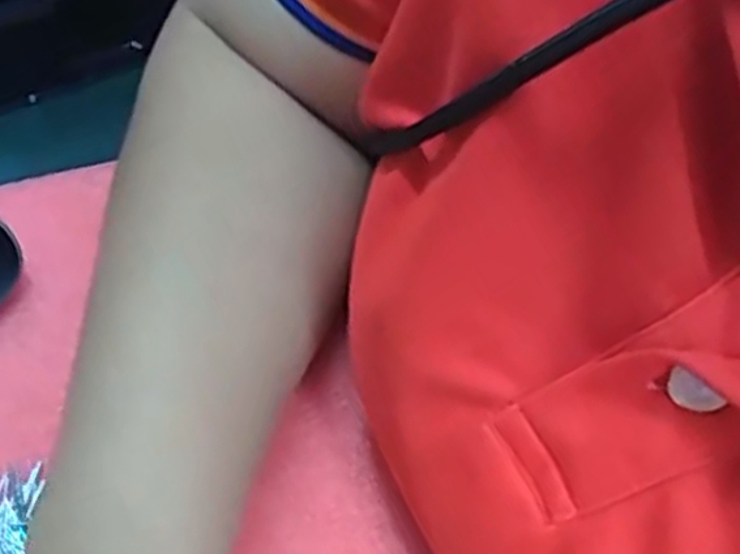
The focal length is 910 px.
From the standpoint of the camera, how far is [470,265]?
224 millimetres

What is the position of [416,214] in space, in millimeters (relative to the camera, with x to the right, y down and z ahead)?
(11, -16, 240)

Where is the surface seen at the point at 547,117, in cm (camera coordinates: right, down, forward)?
(3.7, -3.3, 20.4)

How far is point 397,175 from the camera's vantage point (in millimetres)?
251

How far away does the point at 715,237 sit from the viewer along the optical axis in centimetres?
19.7

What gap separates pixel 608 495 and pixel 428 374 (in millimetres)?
51

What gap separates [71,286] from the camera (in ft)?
1.11

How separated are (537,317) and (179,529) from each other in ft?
0.34

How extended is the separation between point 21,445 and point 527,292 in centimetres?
17.9

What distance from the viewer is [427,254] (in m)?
0.23

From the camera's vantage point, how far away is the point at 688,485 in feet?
0.64

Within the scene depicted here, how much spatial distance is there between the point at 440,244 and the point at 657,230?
0.05 metres

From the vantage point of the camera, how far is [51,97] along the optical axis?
409 mm

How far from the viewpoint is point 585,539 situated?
20.5 cm

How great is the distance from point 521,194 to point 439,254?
0.086ft

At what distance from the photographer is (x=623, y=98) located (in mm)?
195

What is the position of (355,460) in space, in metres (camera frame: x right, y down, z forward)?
(-0.005, 0.065, 0.316)
